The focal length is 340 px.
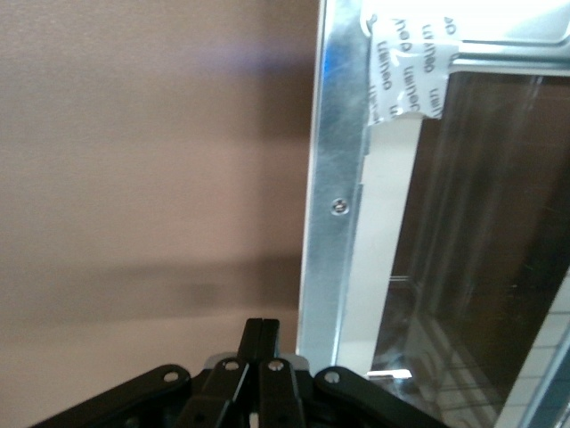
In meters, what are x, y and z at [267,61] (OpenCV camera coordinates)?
(-0.009, -0.065, 0.145)

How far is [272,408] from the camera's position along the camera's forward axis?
0.079m

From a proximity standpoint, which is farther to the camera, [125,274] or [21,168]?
[125,274]

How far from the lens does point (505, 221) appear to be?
19.5cm

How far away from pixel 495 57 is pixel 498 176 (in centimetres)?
8.3

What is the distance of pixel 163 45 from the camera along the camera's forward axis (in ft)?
0.451

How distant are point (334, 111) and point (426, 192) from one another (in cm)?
8.6

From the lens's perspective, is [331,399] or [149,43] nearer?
[331,399]

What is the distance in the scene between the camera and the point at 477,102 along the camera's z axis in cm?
16.3

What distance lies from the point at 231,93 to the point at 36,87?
78 mm

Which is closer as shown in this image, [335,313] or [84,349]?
[335,313]

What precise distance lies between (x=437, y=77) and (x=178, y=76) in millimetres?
102

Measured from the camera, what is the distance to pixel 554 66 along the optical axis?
122 millimetres

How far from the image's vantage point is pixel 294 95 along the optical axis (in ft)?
0.500

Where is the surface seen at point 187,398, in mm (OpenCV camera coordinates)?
(-25, 45, 83)

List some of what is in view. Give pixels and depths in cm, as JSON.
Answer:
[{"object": "oven door", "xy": [338, 178], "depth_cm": 13.2}]

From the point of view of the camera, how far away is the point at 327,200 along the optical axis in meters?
0.135

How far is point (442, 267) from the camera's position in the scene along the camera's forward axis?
20.3cm
